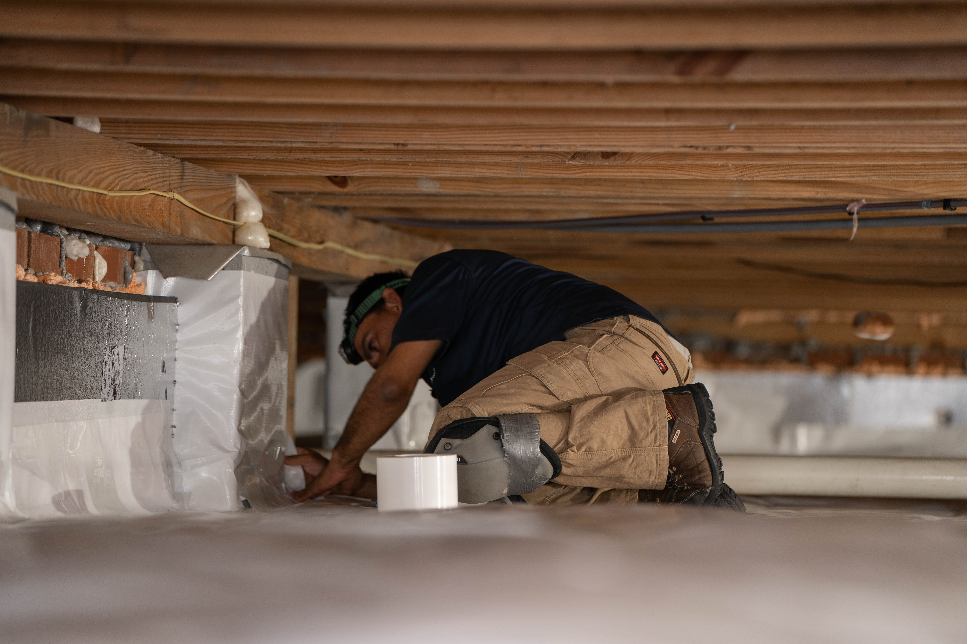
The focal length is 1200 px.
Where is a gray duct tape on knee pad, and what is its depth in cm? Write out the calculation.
Pixel: (522, 452)
Opposite edges: (517, 413), (526, 492)
Size in the image = sqrt((526 - 517)**2 + (492 - 413)**2) = 80 px
Actual size ~ 17.2 cm
Distance from the camera = focal length * actual size / size in the image = 1200 * 17.2 / 80 = 258.0 cm
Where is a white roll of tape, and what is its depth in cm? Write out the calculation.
Pixel: (416, 482)
Opposite edges: (376, 484), (455, 480)
Size in the image = sqrt((455 - 376)**2 + (484 - 480)**2) = 79 px
Actual size ~ 16.1 cm
Distance from the camera = focal length * actual size / size in the image = 1200 * 16.1 / 79 = 244.6 cm
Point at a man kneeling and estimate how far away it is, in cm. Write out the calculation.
Pixel: (526, 389)
Opposite edges: (344, 343), (712, 435)
Size in the image = sqrt((712 - 344)**2 + (435 - 343)**2) = 379 px
Actual size ~ 88.6 cm
Distance from the camera = focal length * actual size / size in the image = 1200 * 88.6 / 379 = 280.5 cm
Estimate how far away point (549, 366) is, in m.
2.704
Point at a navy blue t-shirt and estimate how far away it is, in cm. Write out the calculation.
Pixel: (495, 312)
Opposite edges: (393, 329), (646, 310)
Size in the image = sqrt((646 - 393)**2 + (329 - 310)**2) = 254 px
Actual size ~ 64.0 cm
Distance from the camera = focal length * actual size / size in the image = 1200 * 64.0 / 254 = 302.4 cm
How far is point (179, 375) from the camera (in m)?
2.959
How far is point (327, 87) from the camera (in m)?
2.334
